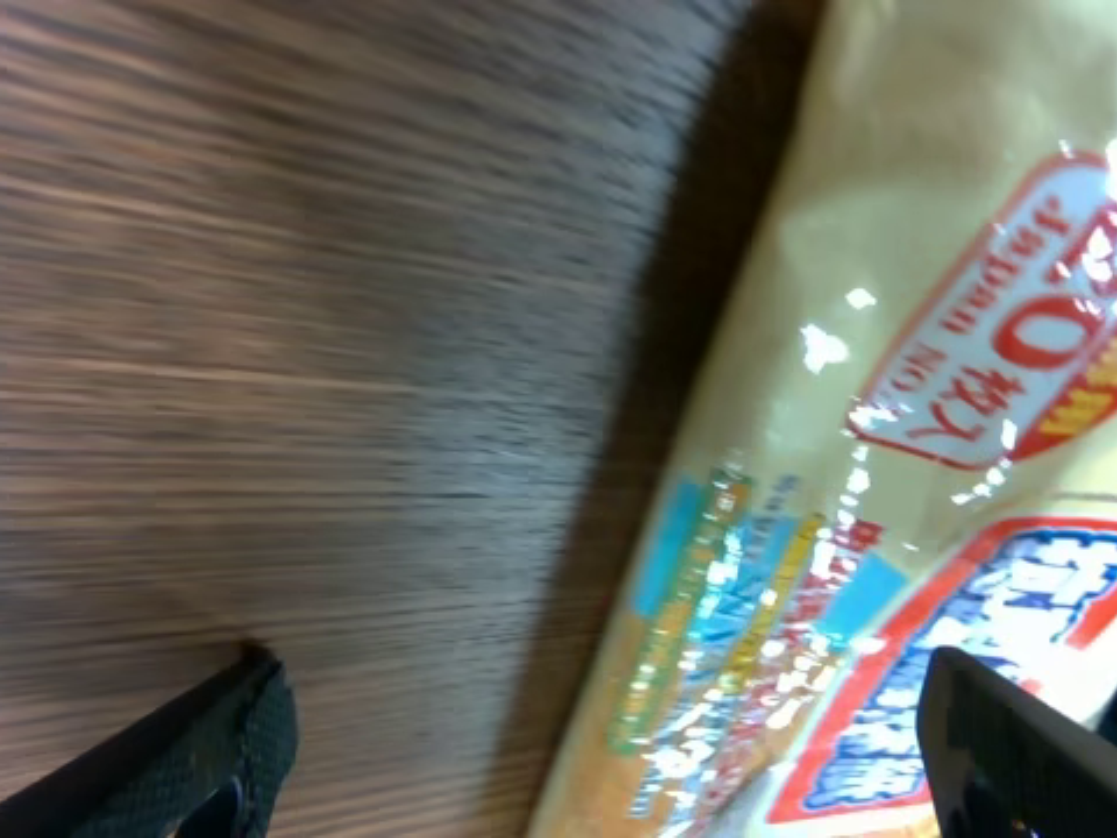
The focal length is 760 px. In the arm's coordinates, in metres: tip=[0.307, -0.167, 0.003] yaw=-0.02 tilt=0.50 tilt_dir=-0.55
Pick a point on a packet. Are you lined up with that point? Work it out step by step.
Packet: pixel (1013, 403)
Where the gripper would land: (540, 573)
Error right in the image ≈ 0.057 m
Error up in the image ≈ 0.028 m
Image right, in the arm's axes = (cos(yaw), sin(yaw)) = (cos(-0.02), sin(-0.02)) = (1.000, -0.020)
Image up, in the arm's axes = (-sin(yaw), cos(yaw)) = (0.020, 1.000)
Move = error right × image right + error up × image up = 0.057 × (1.000, -0.020) + 0.028 × (0.020, 1.000) = (0.058, 0.027) m
New position = tip + move = (0.307, -0.167) + (0.058, 0.027) = (0.365, -0.140) m
Length of the move = √(0.058² + 0.027²) = 0.064 m
Lined up (within 0.02 m)? 0.064 ≥ 0.02, so no
